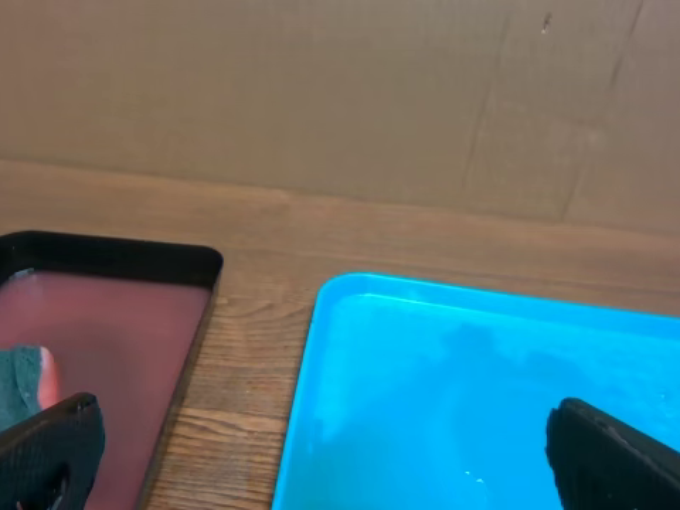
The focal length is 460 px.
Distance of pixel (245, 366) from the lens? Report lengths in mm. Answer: about 330mm
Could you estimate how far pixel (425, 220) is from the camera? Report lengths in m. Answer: about 0.586m
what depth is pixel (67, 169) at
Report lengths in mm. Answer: about 595mm
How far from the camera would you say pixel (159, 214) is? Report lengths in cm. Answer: about 51.5cm
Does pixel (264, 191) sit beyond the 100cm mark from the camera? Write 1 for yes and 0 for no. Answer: 0
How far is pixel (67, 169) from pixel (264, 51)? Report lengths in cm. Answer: about 30.3cm
